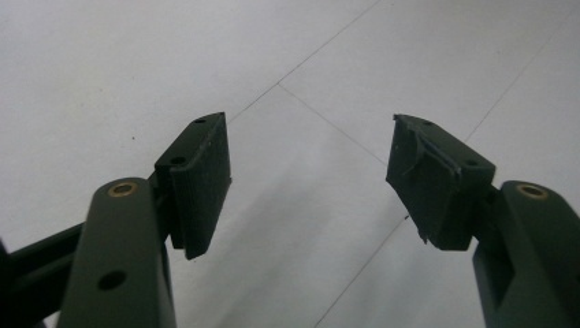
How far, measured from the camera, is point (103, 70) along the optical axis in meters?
0.170

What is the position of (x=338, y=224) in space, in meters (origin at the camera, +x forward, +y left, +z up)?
(0.127, -0.021, -0.026)

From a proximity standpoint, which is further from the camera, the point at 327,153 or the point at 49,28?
the point at 49,28

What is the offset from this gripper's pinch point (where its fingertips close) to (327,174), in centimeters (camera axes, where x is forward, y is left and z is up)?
(2.9, -1.3, -0.9)

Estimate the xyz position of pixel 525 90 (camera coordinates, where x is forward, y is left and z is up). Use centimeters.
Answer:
(15.2, -12.2, 3.8)

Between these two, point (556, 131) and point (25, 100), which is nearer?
point (556, 131)

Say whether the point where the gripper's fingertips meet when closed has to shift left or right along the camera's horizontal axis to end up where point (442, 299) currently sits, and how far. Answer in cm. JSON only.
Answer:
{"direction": "right", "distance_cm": 5.4}

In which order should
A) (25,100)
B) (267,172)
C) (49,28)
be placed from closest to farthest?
(267,172) < (25,100) < (49,28)

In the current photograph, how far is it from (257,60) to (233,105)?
33 mm

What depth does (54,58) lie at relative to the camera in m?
0.176

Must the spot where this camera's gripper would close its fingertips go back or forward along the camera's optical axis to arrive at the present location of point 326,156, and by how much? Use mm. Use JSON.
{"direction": "forward", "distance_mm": 33}

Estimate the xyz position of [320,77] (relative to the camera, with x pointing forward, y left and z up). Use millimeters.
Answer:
(162, -17, 48)

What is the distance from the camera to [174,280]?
11.9 centimetres

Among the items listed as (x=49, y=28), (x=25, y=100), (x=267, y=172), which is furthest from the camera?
(x=49, y=28)

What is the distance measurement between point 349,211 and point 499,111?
0.094 m

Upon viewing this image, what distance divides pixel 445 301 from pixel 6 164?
0.682 ft

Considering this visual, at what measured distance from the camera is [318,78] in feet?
0.531

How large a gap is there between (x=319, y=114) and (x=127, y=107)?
0.102 m

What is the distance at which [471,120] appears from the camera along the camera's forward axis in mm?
146

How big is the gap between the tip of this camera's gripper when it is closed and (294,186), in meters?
0.031

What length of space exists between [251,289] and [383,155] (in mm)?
83

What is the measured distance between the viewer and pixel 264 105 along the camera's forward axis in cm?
15.5

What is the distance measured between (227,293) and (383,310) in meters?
0.060

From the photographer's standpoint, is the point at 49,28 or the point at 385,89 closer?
the point at 385,89

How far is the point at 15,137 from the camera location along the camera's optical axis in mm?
152

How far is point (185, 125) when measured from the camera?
0.497ft

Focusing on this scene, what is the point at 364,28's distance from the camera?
0.177 metres
